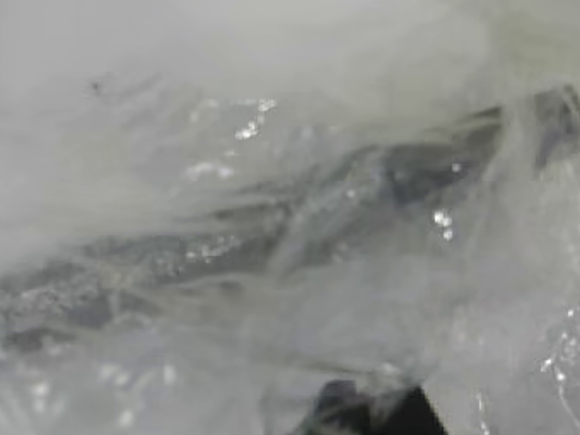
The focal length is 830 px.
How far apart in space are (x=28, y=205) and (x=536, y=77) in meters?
0.091

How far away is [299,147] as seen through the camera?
5.70 inches

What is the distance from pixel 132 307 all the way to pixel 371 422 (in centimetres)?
6.0

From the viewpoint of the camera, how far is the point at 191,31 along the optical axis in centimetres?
14.8

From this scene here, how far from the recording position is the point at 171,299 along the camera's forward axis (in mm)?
148

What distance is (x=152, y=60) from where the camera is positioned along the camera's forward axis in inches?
5.85

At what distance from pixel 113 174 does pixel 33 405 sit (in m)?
0.043

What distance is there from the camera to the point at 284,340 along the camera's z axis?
0.148m

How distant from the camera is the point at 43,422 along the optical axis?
0.154m

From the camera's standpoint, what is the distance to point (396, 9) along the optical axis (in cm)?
14.4

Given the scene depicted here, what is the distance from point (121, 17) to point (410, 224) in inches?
2.40

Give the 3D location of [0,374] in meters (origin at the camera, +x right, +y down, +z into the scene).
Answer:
(-0.050, 0.027, 0.152)

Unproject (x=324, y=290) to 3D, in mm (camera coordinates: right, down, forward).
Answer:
(6, 13, 146)

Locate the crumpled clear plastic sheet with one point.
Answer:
(541, 367)

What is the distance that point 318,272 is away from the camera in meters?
0.145
